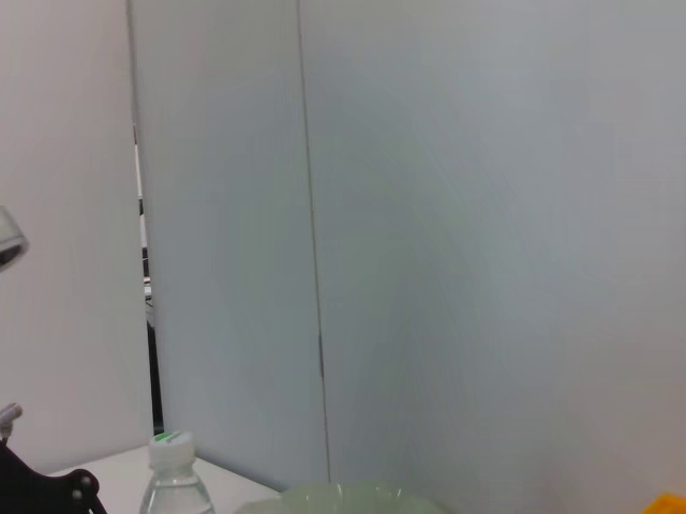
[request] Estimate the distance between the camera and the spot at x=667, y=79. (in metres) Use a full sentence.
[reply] Relative to the camera, the spot at x=667, y=79 sits at a depth of 0.441 m.
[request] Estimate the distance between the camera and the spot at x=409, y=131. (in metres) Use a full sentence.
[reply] Relative to the camera, the spot at x=409, y=131 sits at a depth of 0.607 m.
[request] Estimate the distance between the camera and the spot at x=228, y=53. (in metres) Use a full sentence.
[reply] Relative to the camera, the spot at x=228, y=53 sits at a depth of 0.810 m.
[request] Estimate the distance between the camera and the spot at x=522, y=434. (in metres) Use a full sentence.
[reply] Relative to the camera, the spot at x=522, y=434 sits at a depth of 0.556 m.
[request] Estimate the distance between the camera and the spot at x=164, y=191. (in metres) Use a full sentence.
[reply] Relative to the camera, the spot at x=164, y=191 sits at a depth of 0.962 m.
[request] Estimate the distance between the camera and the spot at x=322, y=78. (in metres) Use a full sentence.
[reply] Relative to the camera, the spot at x=322, y=78 sits at a depth of 0.689 m.
